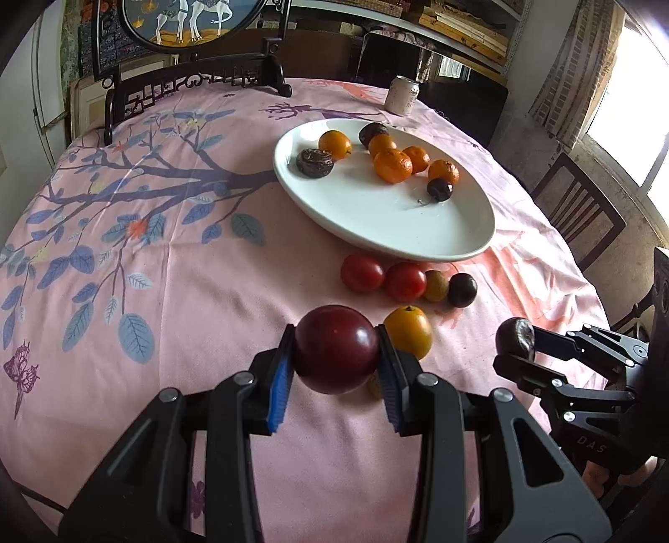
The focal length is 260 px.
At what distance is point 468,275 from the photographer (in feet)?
0.635

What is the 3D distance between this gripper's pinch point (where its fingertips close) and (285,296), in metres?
0.061

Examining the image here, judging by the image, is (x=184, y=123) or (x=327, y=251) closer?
(x=327, y=251)

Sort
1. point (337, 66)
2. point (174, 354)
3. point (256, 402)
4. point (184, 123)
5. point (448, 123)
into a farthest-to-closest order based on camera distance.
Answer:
1. point (337, 66)
2. point (448, 123)
3. point (184, 123)
4. point (174, 354)
5. point (256, 402)

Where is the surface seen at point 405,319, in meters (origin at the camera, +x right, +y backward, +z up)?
(0.043, -0.151, -0.033)

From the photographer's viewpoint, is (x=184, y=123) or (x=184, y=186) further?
(x=184, y=123)

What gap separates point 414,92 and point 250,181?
1.449ft

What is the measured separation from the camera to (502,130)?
1.241 metres

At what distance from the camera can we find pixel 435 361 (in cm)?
17.0

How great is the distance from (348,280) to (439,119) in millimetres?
576

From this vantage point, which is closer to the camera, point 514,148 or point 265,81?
point 265,81

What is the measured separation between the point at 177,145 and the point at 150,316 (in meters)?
0.254

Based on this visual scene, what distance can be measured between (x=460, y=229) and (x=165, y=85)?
1.837ft

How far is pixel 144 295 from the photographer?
0.499 feet

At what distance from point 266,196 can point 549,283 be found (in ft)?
1.182

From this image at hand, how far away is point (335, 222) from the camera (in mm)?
182

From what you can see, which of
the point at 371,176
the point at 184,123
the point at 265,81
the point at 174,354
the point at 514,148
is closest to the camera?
the point at 174,354

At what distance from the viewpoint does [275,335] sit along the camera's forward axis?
161mm

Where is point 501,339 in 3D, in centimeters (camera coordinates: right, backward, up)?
(11.2, -14.0, -5.0)

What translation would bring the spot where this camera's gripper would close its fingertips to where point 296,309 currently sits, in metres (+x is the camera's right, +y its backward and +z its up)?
(-0.026, -0.044, 0.004)

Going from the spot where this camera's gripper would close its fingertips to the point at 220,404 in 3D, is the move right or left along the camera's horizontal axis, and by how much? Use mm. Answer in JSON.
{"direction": "left", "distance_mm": 34}

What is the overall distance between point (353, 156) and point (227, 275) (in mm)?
220

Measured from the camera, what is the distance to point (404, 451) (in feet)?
0.409

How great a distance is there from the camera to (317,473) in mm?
110

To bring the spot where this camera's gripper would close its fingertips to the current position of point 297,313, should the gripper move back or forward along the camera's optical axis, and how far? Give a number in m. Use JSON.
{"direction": "forward", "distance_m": 0.042}

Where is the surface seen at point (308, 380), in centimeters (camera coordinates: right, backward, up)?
(-1.1, -10.2, -4.9)

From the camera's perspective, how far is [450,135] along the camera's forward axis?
0.468 m
